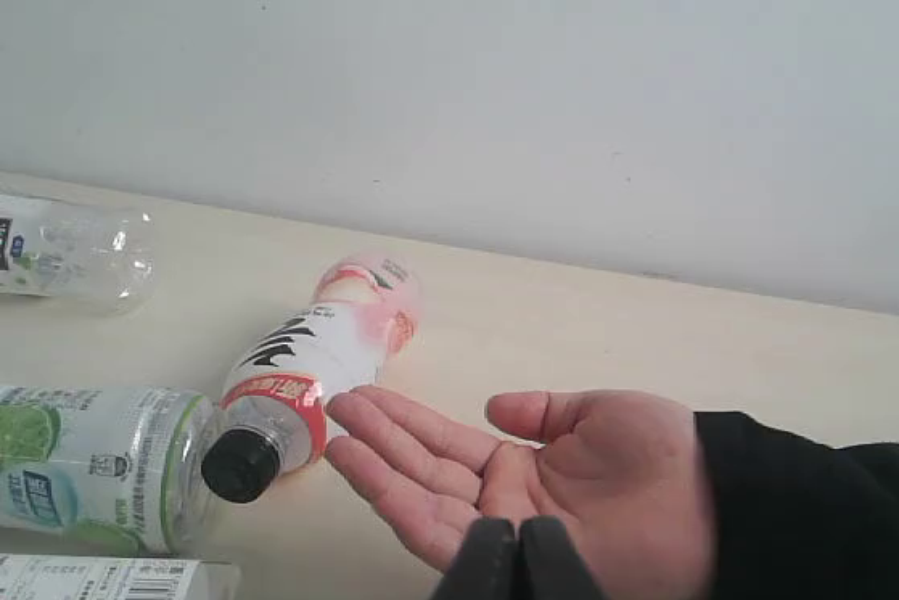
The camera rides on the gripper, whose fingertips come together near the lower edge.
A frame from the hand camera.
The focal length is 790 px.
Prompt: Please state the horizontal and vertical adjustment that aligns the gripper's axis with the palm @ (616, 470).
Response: 3.5 cm right; 5.4 cm down

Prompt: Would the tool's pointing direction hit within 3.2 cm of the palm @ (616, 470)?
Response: no

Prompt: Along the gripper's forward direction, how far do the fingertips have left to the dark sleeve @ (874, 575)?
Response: 9.9 cm

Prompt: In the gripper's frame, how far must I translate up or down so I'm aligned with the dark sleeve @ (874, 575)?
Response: 7.1 cm down

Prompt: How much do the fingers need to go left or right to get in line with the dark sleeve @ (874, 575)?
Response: 10.8 cm right

